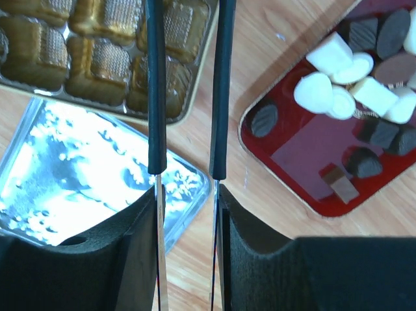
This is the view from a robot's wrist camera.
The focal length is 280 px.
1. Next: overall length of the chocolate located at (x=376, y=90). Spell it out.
Four centimetres.
